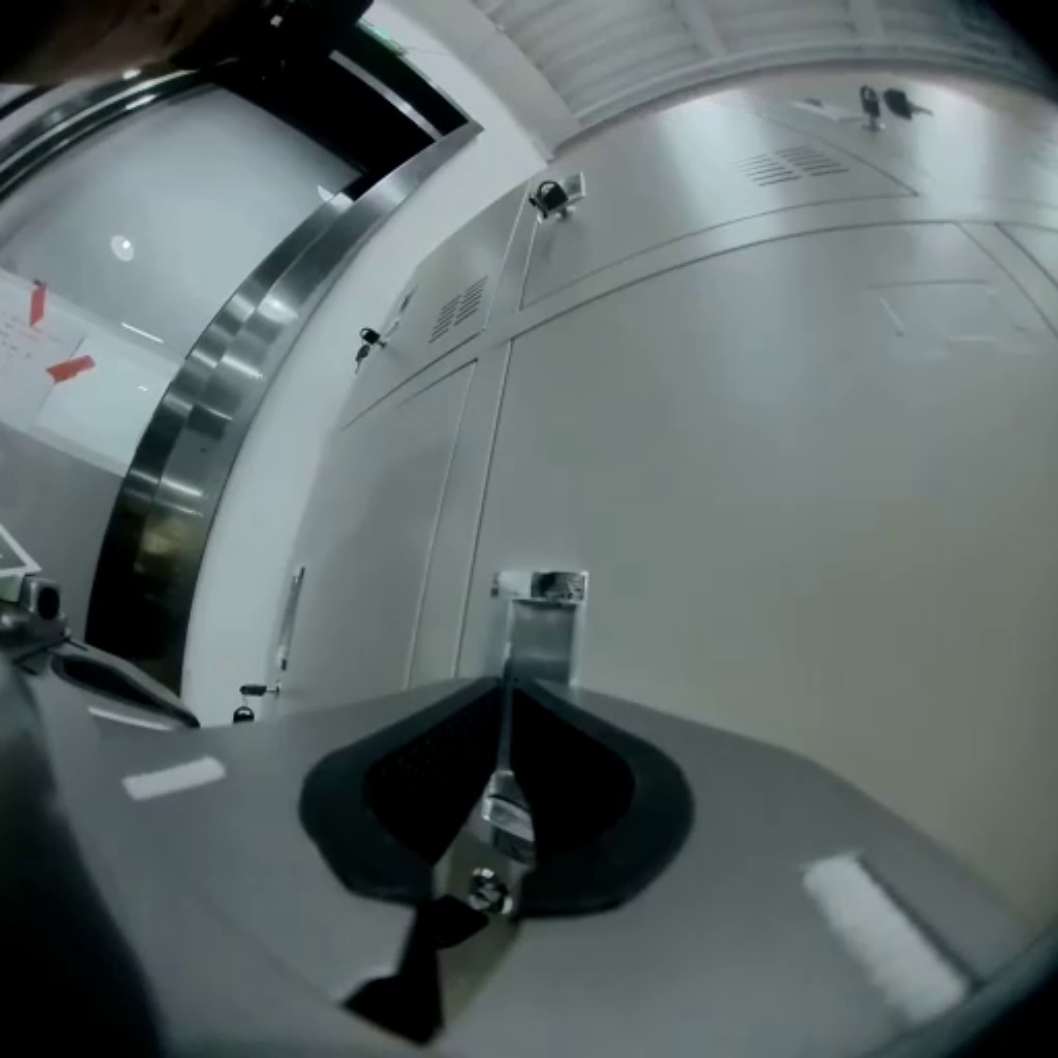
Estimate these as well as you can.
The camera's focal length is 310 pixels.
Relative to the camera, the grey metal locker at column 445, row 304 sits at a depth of 28.6 centimeters.
